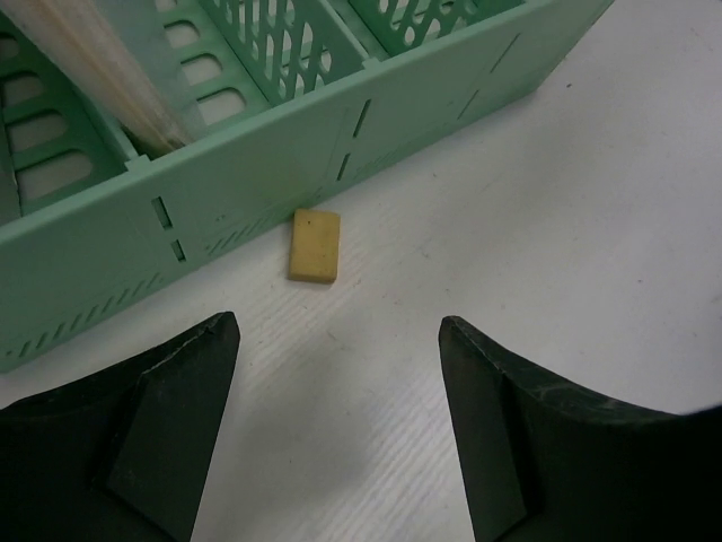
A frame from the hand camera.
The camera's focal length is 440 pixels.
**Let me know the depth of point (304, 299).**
Approx. 20.8 centimetres.

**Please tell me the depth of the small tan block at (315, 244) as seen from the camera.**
Approx. 20.4 centimetres.

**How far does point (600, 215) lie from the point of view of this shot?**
Approx. 26.3 centimetres.

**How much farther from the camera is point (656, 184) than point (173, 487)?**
Approx. 18.0 centimetres.

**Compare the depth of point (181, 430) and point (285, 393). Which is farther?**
Point (285, 393).

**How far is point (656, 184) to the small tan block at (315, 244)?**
Approx. 22.9 centimetres.

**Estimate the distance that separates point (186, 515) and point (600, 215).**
Approx. 26.2 centimetres.

